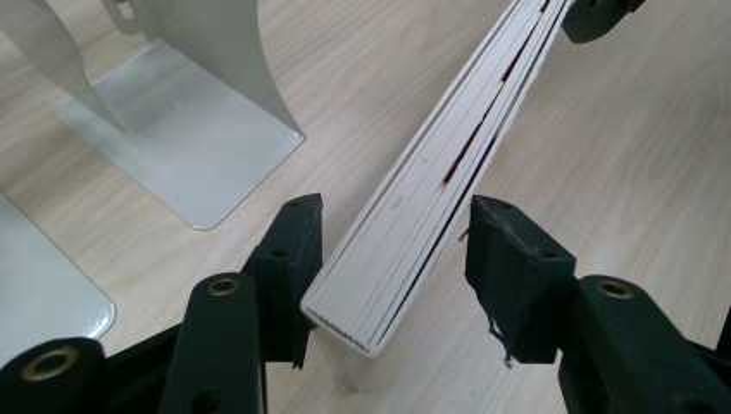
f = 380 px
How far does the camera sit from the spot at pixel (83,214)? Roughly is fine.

203 millimetres, roughly.

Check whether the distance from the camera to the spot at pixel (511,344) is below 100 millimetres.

Yes.

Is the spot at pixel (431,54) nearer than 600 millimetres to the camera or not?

Yes.

